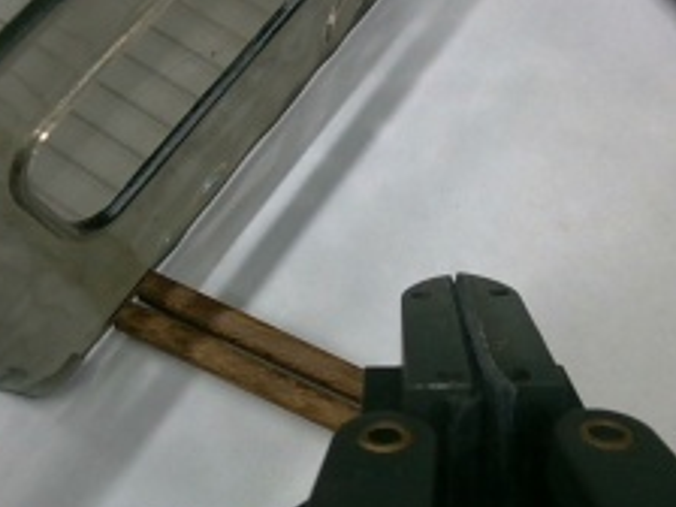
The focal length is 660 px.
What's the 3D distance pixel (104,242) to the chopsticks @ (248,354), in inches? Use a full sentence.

Pixel (104,242) and the chopsticks @ (248,354) are 1.5 inches apart.

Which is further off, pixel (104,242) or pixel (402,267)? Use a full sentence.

Of pixel (104,242) and pixel (402,267), the one farther from the camera is pixel (402,267).

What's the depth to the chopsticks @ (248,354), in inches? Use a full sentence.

Measured from the camera, the chopsticks @ (248,354) is 5.8 inches away.

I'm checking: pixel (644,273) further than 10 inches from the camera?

no

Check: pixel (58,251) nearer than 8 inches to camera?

yes

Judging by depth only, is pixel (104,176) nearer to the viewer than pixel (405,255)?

yes

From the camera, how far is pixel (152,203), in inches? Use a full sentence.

Pixel (152,203) has a depth from the camera of 5.5 inches.

